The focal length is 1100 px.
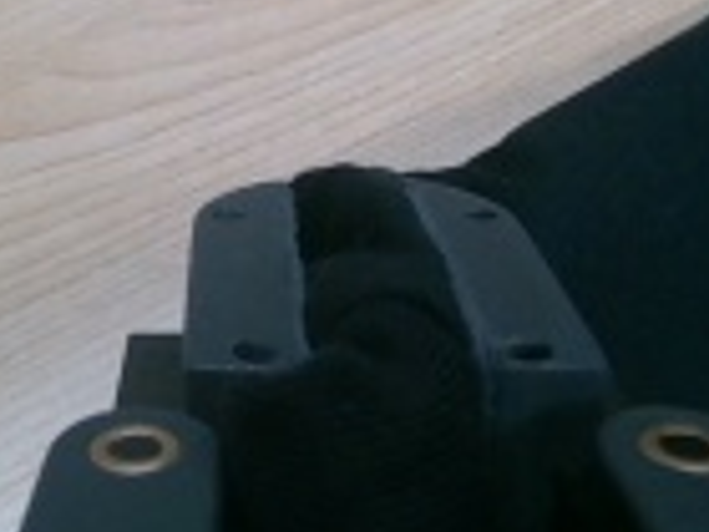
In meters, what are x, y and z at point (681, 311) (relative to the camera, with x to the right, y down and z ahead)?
(0.058, 0.008, 0.207)

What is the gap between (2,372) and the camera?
0.177m

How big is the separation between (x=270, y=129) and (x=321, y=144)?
0.010 meters

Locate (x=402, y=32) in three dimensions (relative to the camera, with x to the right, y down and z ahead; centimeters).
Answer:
(0.9, -4.8, 22.4)

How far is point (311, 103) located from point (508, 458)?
141 millimetres

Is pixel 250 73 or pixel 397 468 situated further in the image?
pixel 250 73

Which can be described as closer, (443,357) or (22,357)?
(443,357)

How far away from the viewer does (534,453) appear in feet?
0.265

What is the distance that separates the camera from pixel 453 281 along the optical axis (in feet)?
0.300

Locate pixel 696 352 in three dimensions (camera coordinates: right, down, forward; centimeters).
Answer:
(6.0, 1.5, 20.4)

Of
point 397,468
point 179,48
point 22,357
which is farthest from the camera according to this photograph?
point 179,48

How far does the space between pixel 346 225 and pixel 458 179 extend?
11.1 centimetres

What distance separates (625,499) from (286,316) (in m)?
0.030

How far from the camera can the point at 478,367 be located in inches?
3.24

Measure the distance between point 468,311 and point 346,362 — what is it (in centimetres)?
1.2

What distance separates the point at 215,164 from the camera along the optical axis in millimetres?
202

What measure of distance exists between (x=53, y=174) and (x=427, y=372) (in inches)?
5.18

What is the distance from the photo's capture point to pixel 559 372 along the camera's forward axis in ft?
0.266

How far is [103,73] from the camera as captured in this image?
0.208 m

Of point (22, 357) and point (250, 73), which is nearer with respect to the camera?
point (22, 357)

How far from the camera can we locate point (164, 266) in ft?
0.627

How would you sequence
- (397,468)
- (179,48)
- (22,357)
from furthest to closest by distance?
(179,48), (22,357), (397,468)

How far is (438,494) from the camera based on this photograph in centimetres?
7.8
